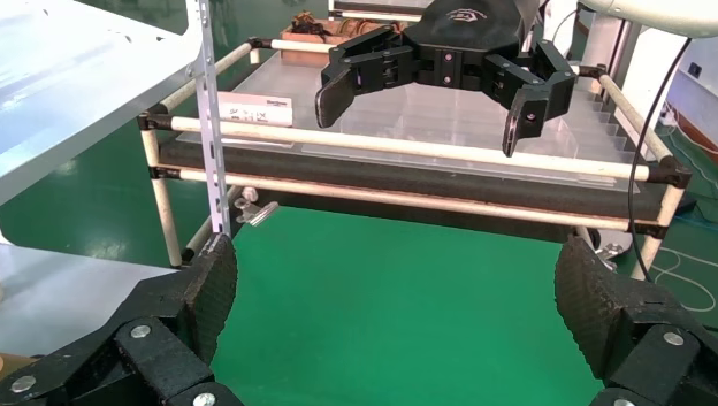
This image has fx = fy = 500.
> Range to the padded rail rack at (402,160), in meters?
Approximately 1.040 m
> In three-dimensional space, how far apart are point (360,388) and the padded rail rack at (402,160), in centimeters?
Approximately 58.7 cm
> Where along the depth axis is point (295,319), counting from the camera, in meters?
Approximately 0.622 m
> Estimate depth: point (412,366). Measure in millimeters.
Approximately 565 mm
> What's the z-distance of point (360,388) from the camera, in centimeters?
Approximately 53.7 cm
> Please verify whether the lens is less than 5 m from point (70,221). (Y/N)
Y
